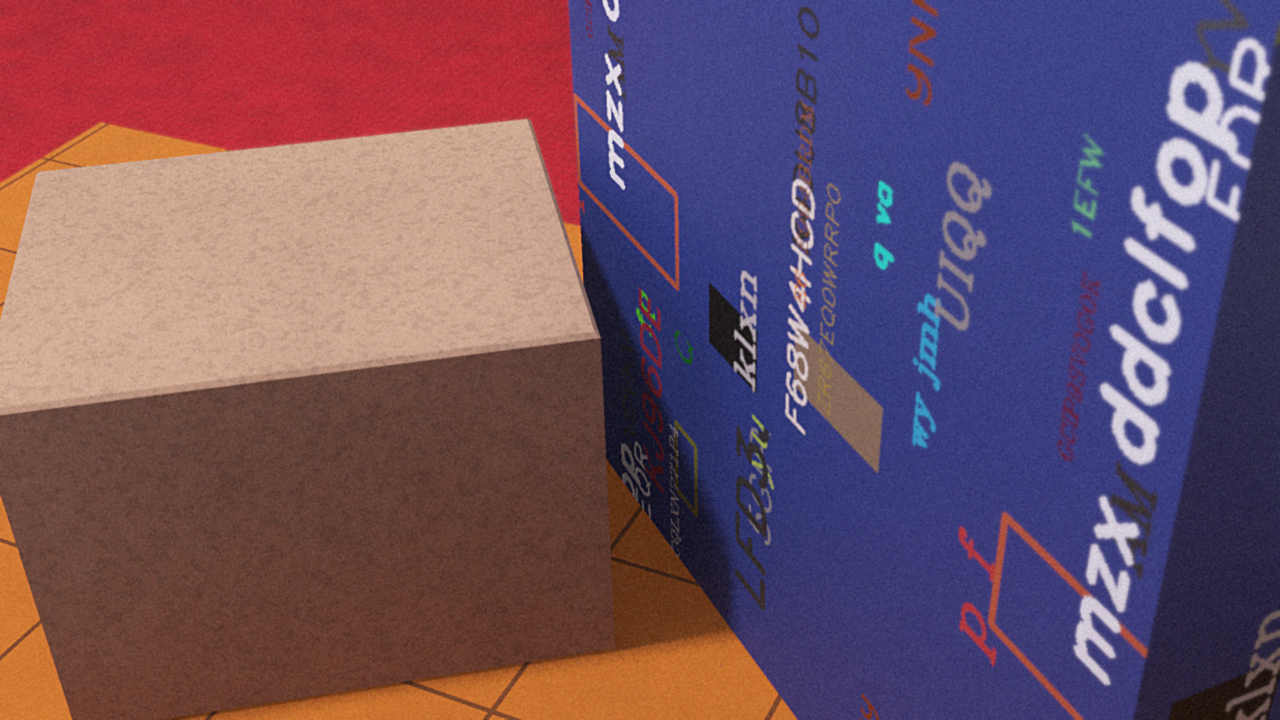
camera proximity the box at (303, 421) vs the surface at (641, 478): The box at (303, 421).
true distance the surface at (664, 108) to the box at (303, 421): 75mm.
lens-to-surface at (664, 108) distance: 256mm.
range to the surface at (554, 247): 271mm.
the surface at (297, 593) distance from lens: 266mm.
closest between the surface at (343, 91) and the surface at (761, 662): The surface at (761, 662).
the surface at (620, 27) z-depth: 265mm.
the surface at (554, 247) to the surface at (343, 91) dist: 2128mm.
